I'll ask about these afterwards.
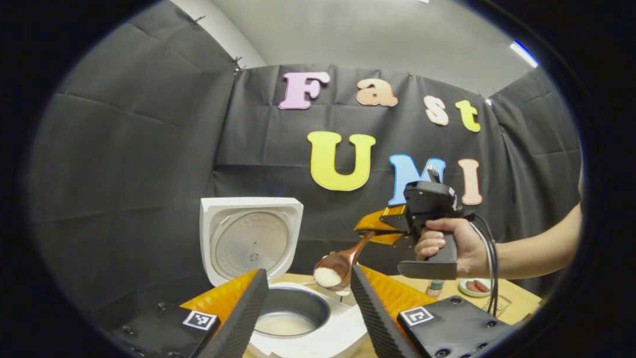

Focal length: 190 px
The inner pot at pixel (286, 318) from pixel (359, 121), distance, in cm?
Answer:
107.2
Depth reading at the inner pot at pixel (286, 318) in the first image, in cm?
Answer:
37.4
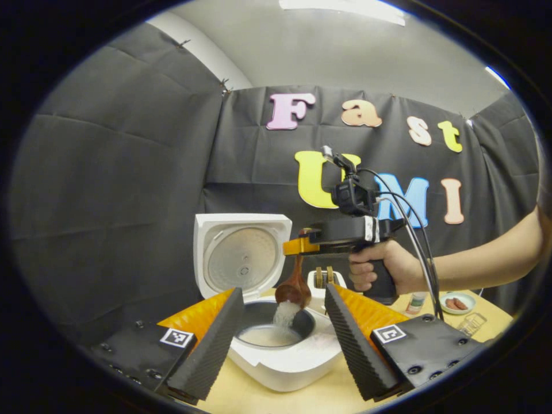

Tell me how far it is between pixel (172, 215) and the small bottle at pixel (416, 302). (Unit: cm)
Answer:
114.4
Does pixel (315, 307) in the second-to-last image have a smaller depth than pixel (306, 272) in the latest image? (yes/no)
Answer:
yes
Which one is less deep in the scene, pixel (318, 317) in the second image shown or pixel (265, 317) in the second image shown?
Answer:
pixel (318, 317) in the second image shown
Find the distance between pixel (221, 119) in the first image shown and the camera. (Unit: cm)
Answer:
98.7
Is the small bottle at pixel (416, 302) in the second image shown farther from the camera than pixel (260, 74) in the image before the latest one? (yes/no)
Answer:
no
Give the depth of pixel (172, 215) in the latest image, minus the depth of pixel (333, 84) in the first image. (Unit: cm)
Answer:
-26.0
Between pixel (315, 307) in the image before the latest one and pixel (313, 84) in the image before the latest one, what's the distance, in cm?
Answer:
125.0
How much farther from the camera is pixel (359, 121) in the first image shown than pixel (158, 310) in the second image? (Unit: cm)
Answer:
39.0
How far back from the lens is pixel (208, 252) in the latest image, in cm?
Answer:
35.1
